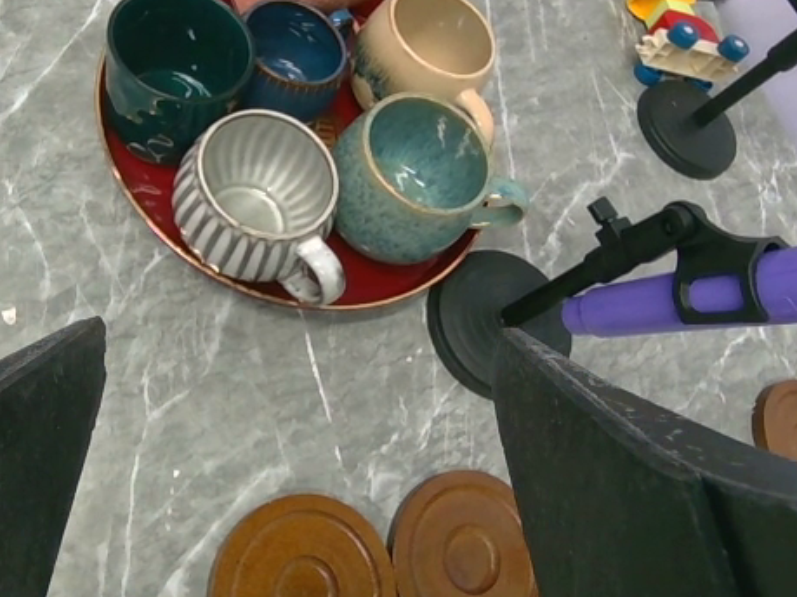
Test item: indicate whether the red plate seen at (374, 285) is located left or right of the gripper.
right
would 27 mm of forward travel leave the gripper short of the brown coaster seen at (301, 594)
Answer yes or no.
no
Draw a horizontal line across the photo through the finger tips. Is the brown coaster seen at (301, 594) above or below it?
below
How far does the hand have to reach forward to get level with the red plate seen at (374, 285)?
20.6 cm
